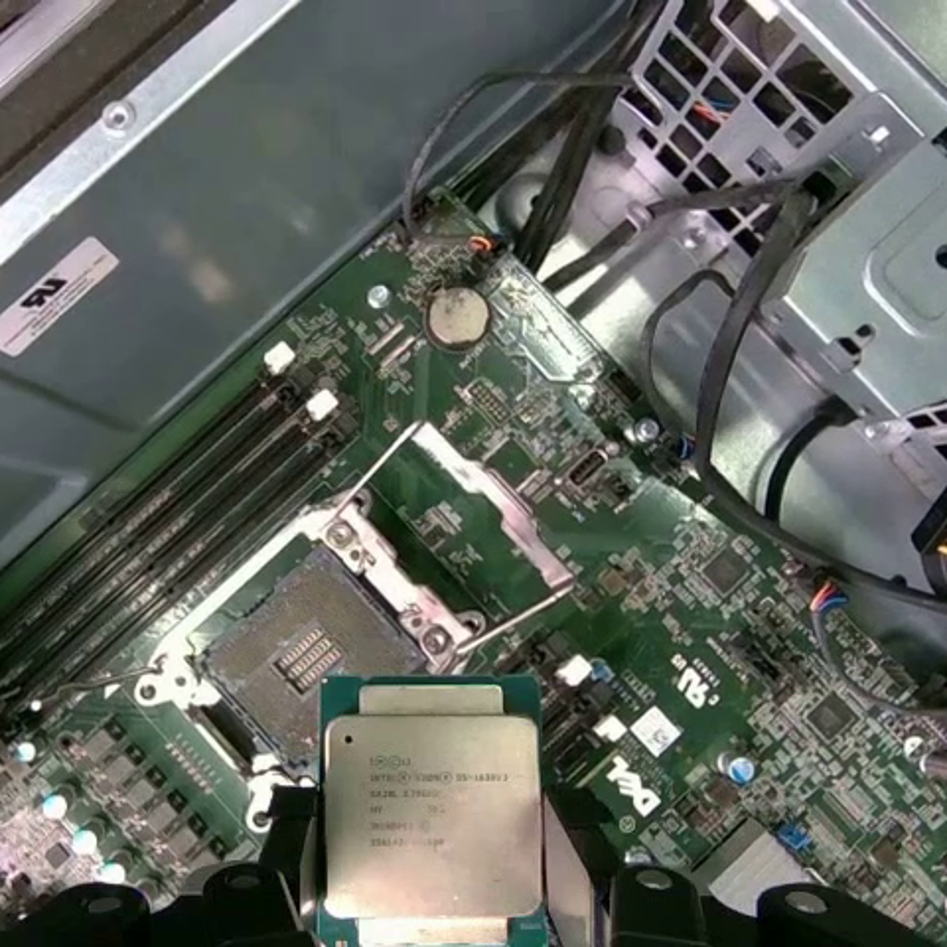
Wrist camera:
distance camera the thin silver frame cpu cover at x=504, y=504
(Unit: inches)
It's about 10.2 in away.
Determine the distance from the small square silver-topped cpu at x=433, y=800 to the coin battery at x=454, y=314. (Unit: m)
Approximately 0.165 m.
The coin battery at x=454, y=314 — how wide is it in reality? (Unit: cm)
Close to 2.2 cm.
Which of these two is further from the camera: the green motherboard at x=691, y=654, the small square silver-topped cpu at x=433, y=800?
The green motherboard lies farther out.
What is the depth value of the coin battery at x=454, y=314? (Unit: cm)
The depth is 26.1 cm.
